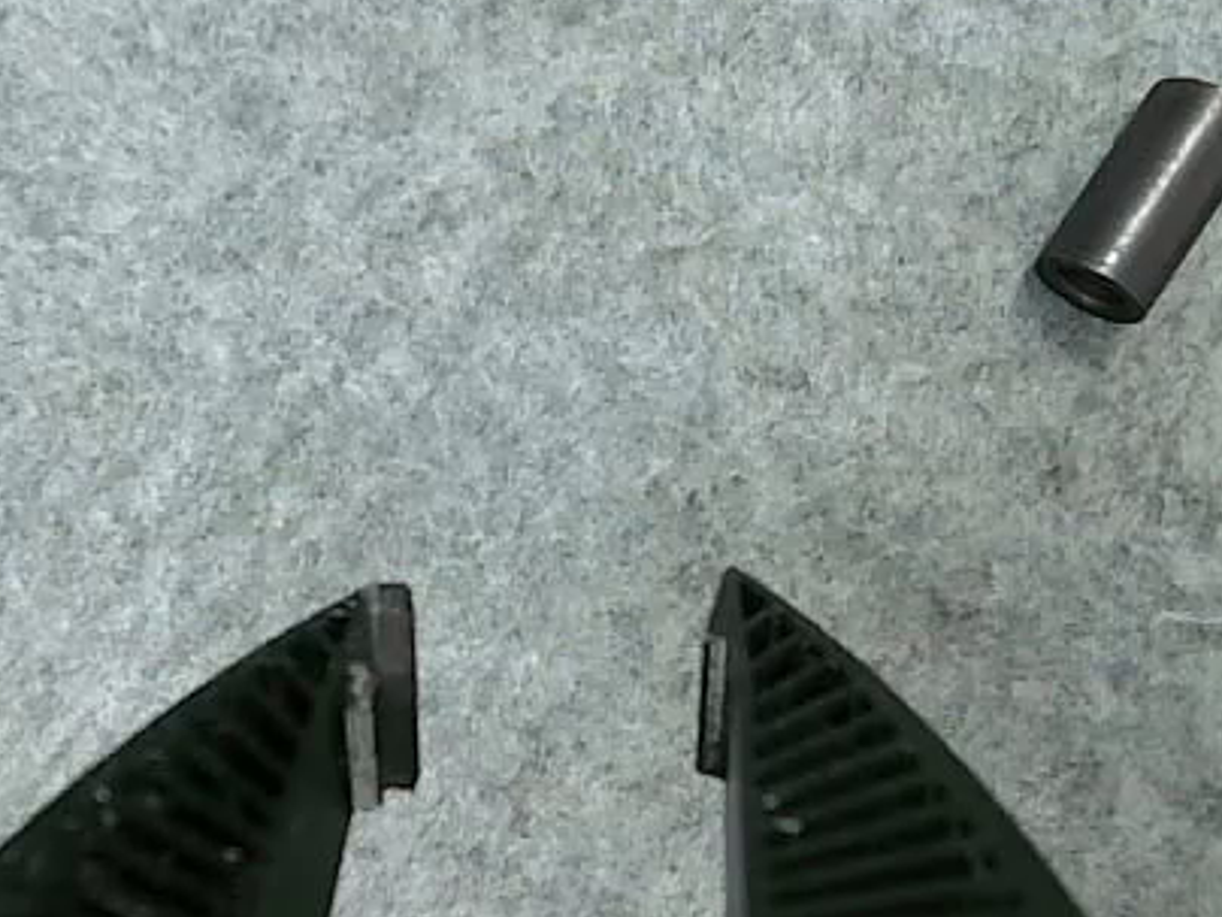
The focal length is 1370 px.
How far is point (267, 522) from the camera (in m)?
0.185
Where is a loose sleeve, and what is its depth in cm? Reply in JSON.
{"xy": [1150, 198], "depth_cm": 18.4}
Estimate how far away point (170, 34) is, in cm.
18.1
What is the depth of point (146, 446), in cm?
18.3
